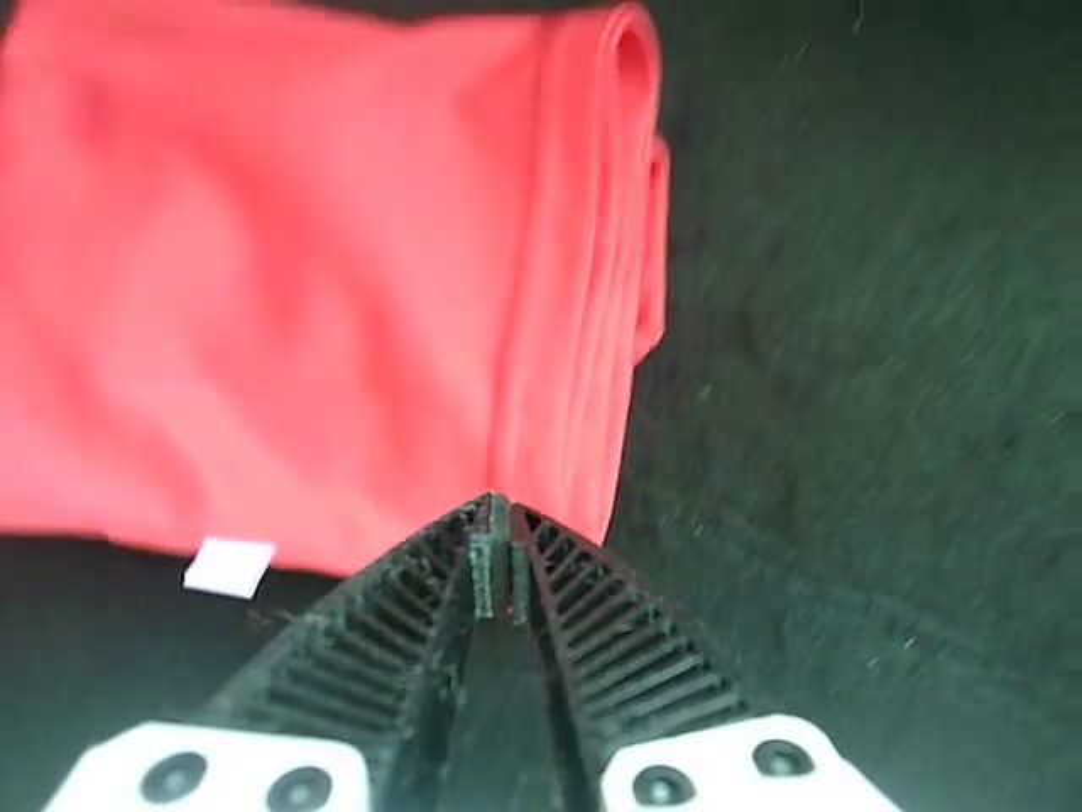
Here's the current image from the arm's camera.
Edge to edge, the small white tag at (229, 564) spans 2.1 centimeters.
Straight-line distance, the red shirt at (286, 273) to the small white tag at (229, 564): 8.2 centimeters.
Looking through the camera, the small white tag at (229, 564) is about 21.3 centimeters away.
